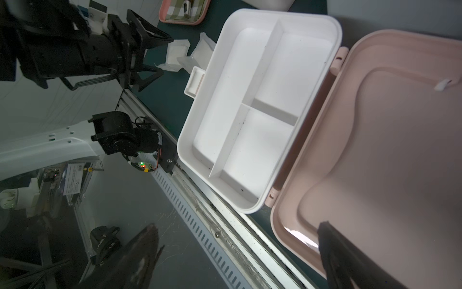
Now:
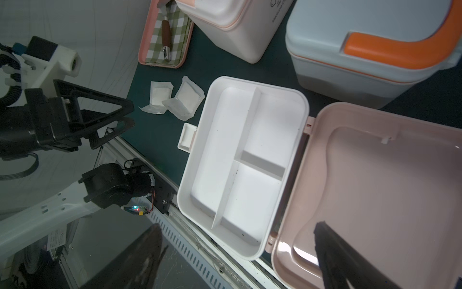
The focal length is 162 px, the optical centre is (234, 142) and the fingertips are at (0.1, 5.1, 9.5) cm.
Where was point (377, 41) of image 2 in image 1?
out of view
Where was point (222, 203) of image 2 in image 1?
[222, 154]
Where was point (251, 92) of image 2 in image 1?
[270, 32]
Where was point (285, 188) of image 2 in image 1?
[296, 137]
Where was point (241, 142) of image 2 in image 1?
[252, 86]
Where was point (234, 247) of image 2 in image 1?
[231, 199]
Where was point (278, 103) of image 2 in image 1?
[302, 43]
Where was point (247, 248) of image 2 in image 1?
[244, 202]
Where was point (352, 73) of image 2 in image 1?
out of view
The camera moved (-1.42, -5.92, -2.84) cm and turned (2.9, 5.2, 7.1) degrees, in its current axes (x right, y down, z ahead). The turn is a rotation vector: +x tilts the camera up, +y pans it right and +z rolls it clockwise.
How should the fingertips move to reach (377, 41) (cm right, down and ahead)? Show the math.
Match in image 1: out of view, so can't triangulate
Depth ≈ 15.7 cm
Right of the camera ≈ 13.9 cm
Down from the camera ≈ -9.1 cm
Offset = (right, down, depth) − fingertips = (13.9, -9.1, 15.7) − (0.1, 5.1, 9.5) = (13.8, -14.2, 6.2) cm
Between the fingers? no
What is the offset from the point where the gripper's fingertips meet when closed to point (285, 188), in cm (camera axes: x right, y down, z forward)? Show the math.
Match in image 1: (296, 137)
Lens distortion: small
Corrected for the turn = (296, 137) rotated by (-2.9, -5.2, -7.1) degrees = (279, 139)
Parallax in y = 139 − 188 = -49 px
Pixels from centre = 139 − 142 = -3 px
Depth = (focal length × move down − pixels from centre × move ahead) / parallax = (162 × (-5.92) − (-3) × (-2.84)) / (-49) = (-959.04 − 8.52) / (-49) = -967.56 / (-49) = 19.7 cm
Right of the camera ≈ 6.2 cm
Down from the camera ≈ 5.3 cm
Offset = (right, down, depth) − fingertips = (6.2, 5.3, 19.7) − (0.1, 5.1, 9.5) = (6.1, 0.2, 10.2) cm
Between the fingers? no
